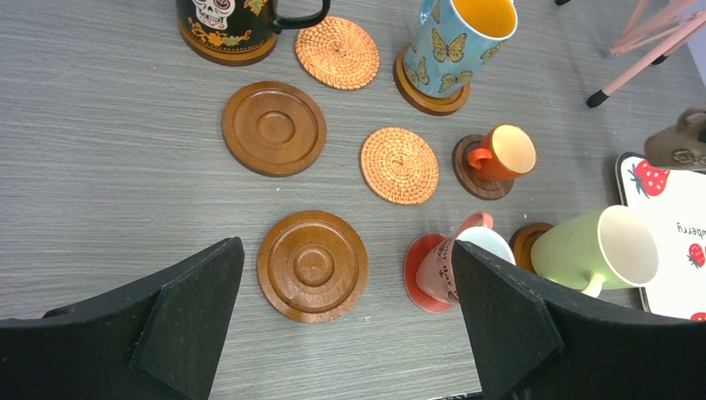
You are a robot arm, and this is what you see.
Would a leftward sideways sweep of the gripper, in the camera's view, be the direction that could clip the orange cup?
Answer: no
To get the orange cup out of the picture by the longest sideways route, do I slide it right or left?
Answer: left
